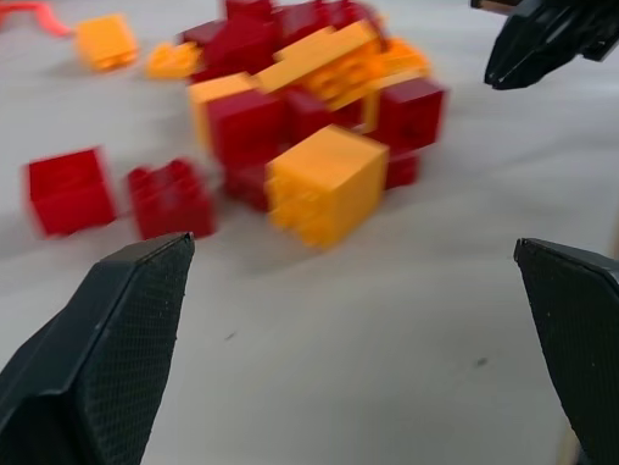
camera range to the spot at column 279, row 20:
29 cm
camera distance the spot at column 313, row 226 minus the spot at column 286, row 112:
-4 cm
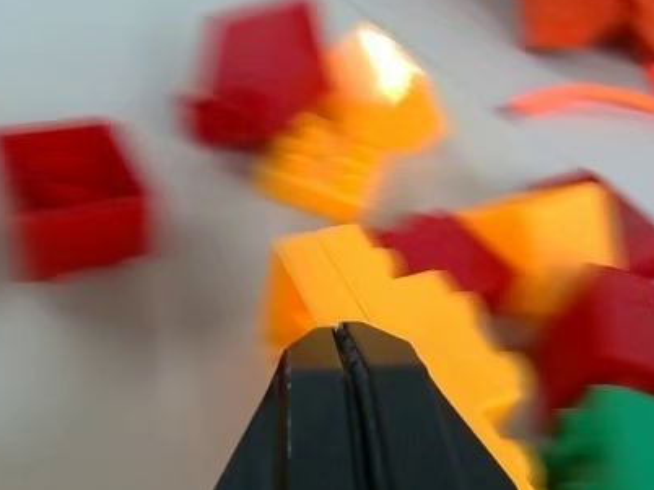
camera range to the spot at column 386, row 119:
21 cm
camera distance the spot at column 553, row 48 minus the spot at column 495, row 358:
19 cm
